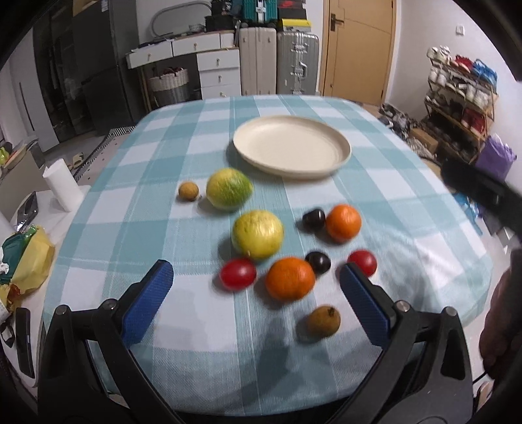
**Question:** Suppose the camera sits at the origin with axes x right, y down, z forward. Where, in metres, is the green-yellow citrus?
**Answer:** -0.033, -0.021, 0.250

